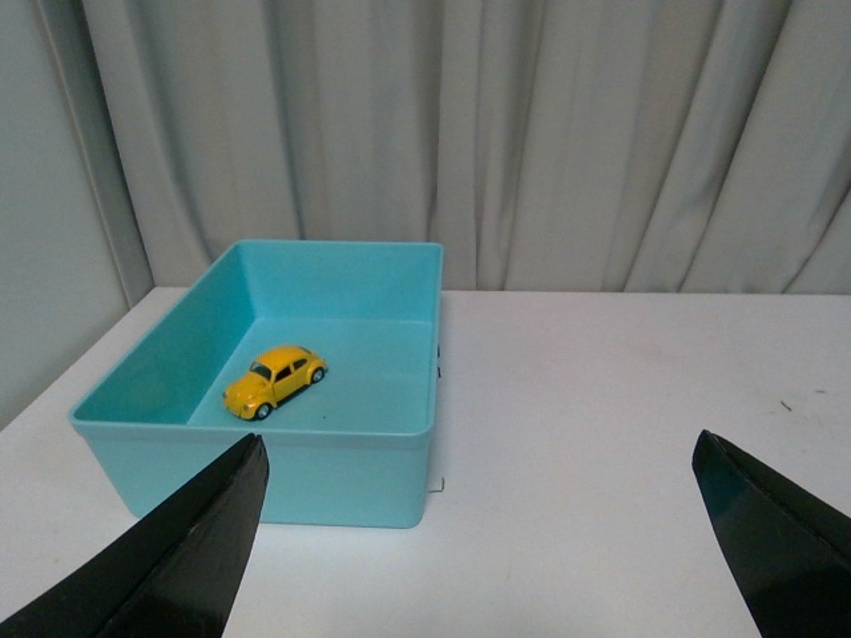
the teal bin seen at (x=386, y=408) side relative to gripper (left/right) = left
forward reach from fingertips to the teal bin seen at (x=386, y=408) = 308 millimetres
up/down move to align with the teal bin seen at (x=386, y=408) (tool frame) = down by 240 millimetres
